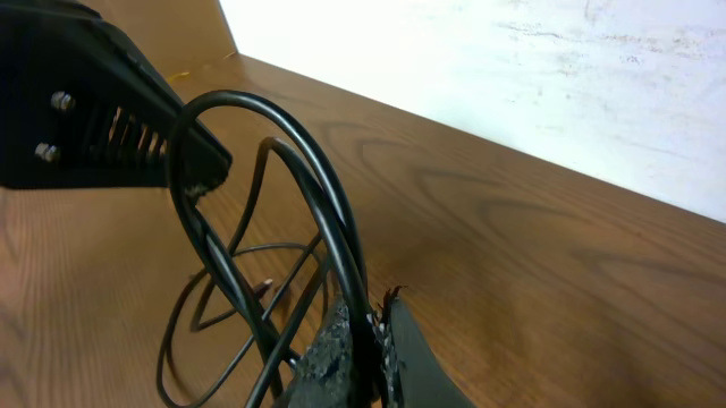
Depth estimate for point [209, 128], please.
(A) 64.7cm
(B) 247.0cm
(C) 126.4cm
(D) 482.5cm
A
Who's farther from the camera here, point [211, 300] or point [251, 236]?
(A) point [251, 236]
(B) point [211, 300]
A
closer one? point [199, 129] / point [314, 329]
(A) point [199, 129]
(B) point [314, 329]
A
What's the distance from my viewpoint to point [665, 91]?
(A) 16.2cm
(B) 29.7cm
(C) 8.9cm
B
Between point [314, 329] and point [488, 326], how far is it?
(A) 14.3cm
(B) 9.9cm
A
I want to know how far point [665, 91] is from point [211, 300].
(A) 44.1cm
(B) 20.9cm
A
